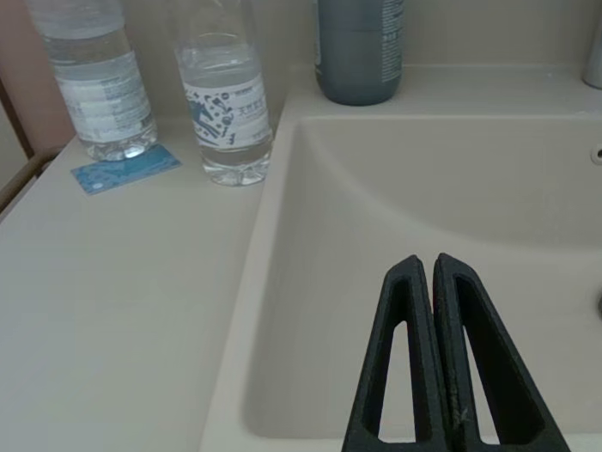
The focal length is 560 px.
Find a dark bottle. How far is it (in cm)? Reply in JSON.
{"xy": [375, 41], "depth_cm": 44.1}
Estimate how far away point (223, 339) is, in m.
0.34
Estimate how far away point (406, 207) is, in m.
0.49
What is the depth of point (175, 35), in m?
0.41
